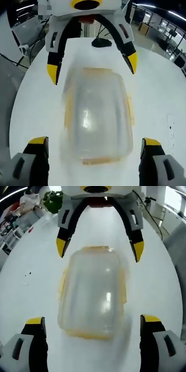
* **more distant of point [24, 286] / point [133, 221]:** point [24, 286]
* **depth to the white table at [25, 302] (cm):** 22
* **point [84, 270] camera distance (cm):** 24
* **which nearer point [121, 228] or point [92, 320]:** point [92, 320]
